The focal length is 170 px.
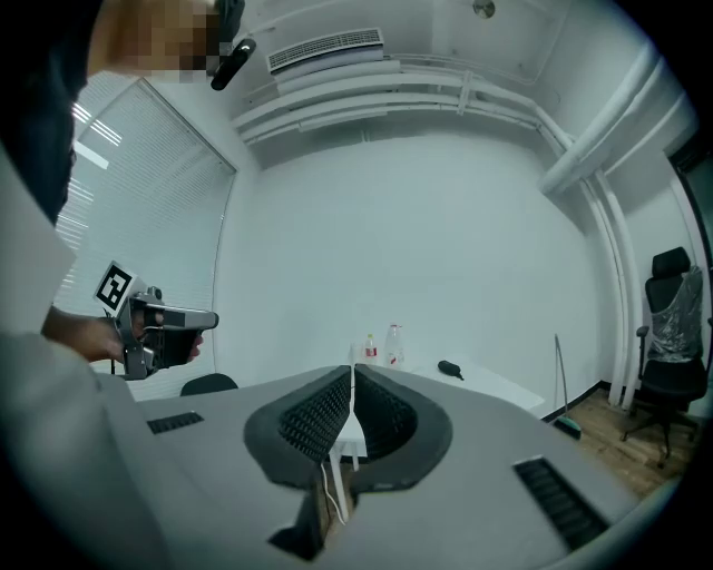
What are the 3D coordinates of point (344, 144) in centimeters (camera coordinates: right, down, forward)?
(-10.9, -130.9, 132.7)

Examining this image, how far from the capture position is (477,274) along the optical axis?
97.2cm

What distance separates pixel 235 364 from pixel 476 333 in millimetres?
1681

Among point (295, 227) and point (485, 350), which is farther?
point (295, 227)

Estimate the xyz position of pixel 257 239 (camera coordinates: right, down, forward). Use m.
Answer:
(-0.837, -0.362, 1.292)

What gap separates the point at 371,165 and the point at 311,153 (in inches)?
25.37

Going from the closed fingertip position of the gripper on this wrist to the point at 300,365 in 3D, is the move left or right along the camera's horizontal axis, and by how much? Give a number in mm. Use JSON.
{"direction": "left", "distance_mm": 381}

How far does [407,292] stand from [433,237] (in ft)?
1.376

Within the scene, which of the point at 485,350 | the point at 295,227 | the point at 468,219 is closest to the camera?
the point at 485,350

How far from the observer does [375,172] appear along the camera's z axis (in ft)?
3.992

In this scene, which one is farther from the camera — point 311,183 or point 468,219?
point 311,183

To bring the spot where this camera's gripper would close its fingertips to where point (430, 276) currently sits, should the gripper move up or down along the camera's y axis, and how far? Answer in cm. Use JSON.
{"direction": "up", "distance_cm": 9.0}

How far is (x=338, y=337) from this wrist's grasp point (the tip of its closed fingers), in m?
1.004

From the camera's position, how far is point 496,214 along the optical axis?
1.005 m

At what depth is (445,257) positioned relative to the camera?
1027 mm

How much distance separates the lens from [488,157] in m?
1.084

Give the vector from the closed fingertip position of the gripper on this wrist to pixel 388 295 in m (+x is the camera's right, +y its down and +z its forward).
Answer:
(0.209, 0.031, 0.943)

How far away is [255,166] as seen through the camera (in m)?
1.362

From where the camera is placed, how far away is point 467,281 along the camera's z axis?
0.978 m

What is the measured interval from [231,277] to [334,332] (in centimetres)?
89.4

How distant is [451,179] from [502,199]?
454 millimetres

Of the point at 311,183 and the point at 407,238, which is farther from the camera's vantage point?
the point at 311,183

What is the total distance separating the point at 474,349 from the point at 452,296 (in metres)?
0.369

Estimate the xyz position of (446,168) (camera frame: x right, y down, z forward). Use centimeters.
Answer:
(73.6, -93.3, 112.8)

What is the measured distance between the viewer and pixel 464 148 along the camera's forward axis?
113.4 cm

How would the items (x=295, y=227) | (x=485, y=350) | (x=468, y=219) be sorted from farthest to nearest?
(x=295, y=227) → (x=468, y=219) → (x=485, y=350)

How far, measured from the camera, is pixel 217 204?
0.979 m
